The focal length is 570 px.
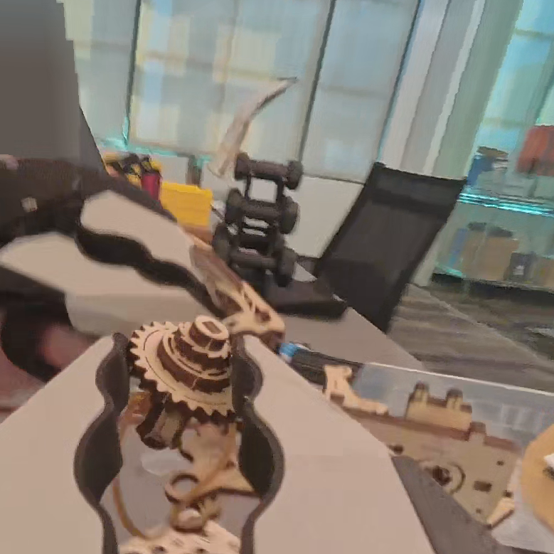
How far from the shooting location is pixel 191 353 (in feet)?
0.44

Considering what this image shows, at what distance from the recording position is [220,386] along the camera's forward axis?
0.14 metres

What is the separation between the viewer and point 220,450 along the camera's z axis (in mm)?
164

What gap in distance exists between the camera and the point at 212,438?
16.4 cm

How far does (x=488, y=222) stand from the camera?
5.51 m

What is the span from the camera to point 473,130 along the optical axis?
537.3 centimetres

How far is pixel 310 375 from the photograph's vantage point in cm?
27.2
